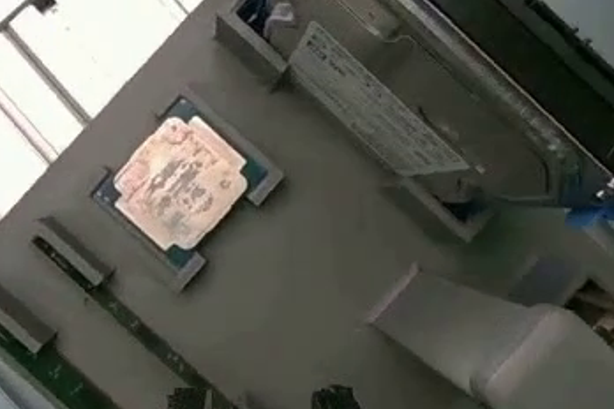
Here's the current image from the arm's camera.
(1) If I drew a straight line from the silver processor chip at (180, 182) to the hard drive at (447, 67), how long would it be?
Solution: Approximately 14.2 centimeters
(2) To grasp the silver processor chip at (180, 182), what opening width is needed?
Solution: Approximately 4.4 centimeters
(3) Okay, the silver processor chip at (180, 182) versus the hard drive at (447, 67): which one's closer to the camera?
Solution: The hard drive
